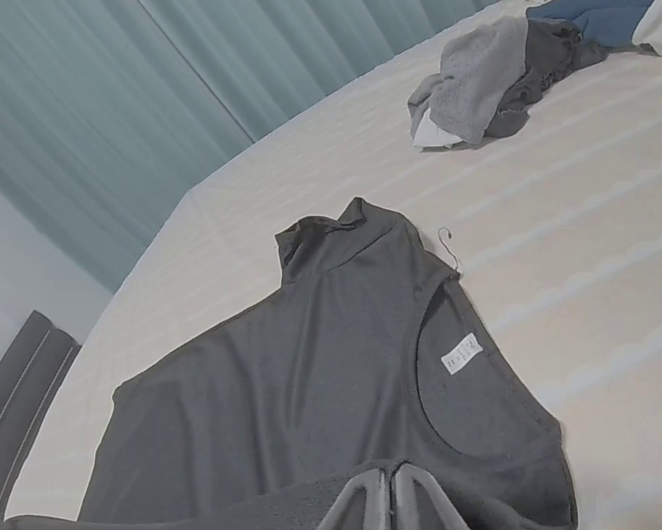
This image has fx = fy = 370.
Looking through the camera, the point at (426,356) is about twenty-nine centimetres away.
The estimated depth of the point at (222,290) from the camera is sixty-three centimetres.
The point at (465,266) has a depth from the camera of thirty-four centimetres.
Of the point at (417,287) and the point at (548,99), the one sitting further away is the point at (548,99).
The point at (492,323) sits twenty-seven centimetres from the camera.
